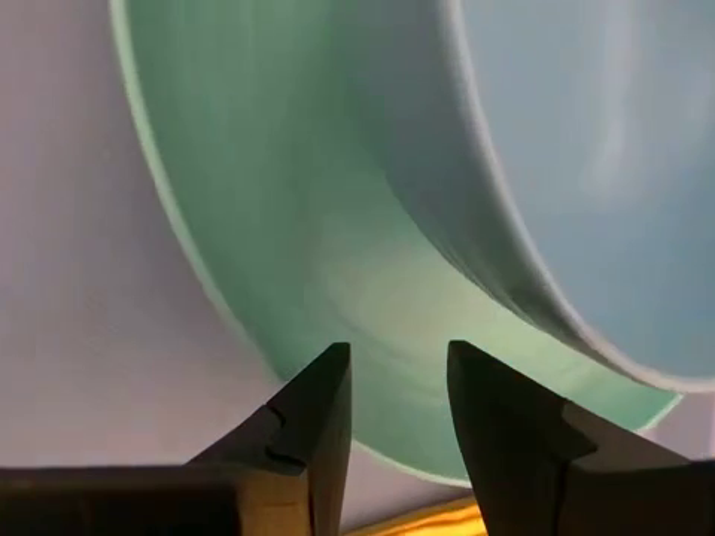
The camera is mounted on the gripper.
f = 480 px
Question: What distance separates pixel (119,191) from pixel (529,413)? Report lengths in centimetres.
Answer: roughly 9.3 cm

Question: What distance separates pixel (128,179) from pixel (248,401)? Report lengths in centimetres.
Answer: roughly 6.2 cm

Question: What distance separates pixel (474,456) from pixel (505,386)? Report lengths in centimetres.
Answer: roughly 1.7 cm

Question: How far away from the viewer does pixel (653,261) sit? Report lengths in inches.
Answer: It's roughly 4.6 in from the lens.

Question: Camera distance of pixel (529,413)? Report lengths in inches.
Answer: 2.8 in.

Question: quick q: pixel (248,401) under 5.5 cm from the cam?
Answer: No

